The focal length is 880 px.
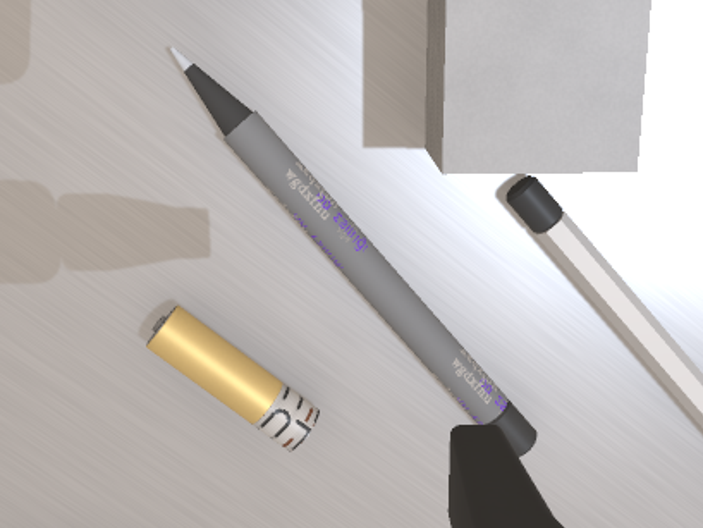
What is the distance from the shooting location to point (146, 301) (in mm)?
245

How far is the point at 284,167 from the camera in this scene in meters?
0.225

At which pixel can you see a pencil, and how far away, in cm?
[654,343], 24.0 cm

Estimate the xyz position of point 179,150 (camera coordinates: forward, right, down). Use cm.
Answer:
(23.5, -4.6, -3.0)

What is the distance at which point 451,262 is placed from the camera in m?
0.243

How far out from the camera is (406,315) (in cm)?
23.5

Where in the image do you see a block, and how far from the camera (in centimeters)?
(537, 69), 18.8 centimeters

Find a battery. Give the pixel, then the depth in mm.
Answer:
[232, 379], 237 mm

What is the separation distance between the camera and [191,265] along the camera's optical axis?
9.56 inches

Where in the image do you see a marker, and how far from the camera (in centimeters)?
[358, 258], 23.1 centimeters

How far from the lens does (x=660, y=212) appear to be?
0.240 metres

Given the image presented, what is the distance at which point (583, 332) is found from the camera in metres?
0.249

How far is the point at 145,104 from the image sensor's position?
231 mm
